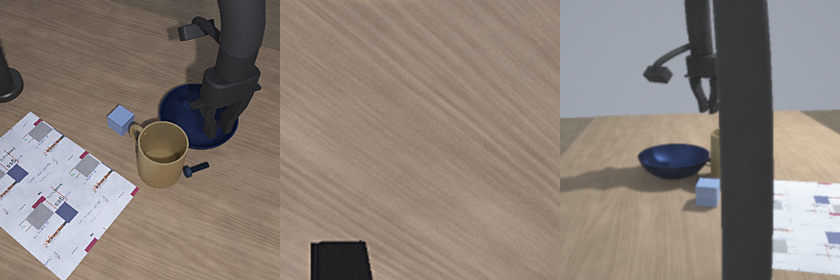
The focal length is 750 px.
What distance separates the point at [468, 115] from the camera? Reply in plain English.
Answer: Roughly 303 mm from the viewpoint.
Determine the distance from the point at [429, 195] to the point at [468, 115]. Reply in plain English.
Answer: roughly 50 mm
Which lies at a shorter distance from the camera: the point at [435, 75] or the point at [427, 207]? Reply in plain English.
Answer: The nearer one is the point at [435, 75].
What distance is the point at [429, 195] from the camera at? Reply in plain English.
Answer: I'd estimate 337 mm.
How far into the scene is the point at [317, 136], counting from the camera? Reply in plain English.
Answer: About 305 mm.
